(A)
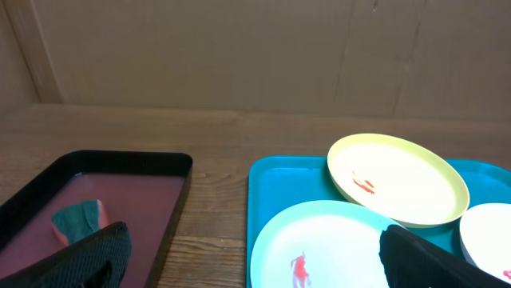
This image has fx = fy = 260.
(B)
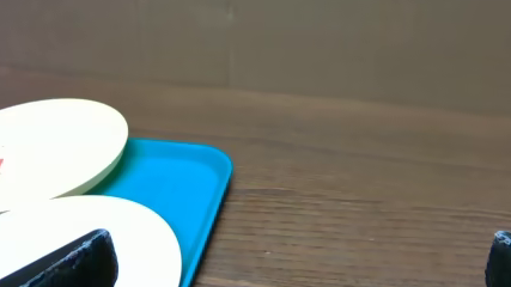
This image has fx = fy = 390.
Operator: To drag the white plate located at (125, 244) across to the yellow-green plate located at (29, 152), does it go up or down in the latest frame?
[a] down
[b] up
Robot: b
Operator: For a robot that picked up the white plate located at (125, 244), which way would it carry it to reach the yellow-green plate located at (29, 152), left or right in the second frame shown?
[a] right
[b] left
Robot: b
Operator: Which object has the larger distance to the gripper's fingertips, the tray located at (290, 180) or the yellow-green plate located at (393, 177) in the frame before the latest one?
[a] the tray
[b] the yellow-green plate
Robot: b
